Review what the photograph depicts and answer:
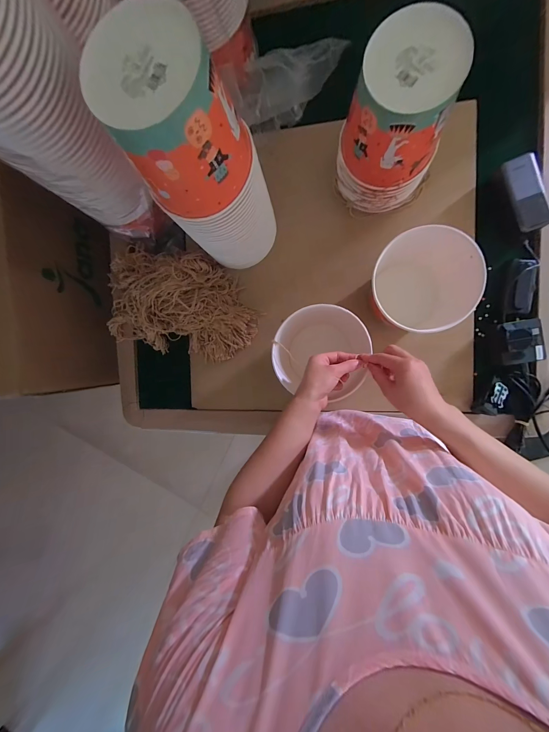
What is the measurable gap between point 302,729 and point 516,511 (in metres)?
0.236

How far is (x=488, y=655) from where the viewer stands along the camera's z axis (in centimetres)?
16.5

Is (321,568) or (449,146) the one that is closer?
(321,568)

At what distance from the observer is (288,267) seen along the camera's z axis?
0.603m

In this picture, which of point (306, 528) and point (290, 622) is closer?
point (290, 622)

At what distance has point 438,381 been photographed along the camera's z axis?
57.2cm

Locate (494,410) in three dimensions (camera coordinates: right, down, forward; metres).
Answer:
(0.412, 0.083, 0.521)

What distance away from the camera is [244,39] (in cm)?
51.6

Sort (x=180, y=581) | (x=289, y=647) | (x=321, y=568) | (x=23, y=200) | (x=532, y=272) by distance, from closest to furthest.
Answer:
(x=289, y=647) → (x=321, y=568) → (x=180, y=581) → (x=532, y=272) → (x=23, y=200)

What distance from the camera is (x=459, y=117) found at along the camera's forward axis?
1.770ft

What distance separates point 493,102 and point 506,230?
0.835ft

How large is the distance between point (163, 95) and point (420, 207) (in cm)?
48.2

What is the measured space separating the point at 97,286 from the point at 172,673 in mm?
821

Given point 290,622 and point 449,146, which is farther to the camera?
point 449,146

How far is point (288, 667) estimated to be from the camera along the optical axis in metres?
0.175

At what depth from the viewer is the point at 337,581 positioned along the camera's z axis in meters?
0.213

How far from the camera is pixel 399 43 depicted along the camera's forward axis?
1.465ft

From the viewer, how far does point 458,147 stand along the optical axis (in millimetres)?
538

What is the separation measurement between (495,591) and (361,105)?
0.554 m

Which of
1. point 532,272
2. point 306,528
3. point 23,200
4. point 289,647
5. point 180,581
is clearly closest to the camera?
point 289,647

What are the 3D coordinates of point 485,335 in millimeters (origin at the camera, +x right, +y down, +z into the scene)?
(414, -59, 548)

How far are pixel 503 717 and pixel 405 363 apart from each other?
1.005 feet

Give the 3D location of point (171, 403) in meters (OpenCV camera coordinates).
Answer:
(-0.249, 0.091, 0.666)
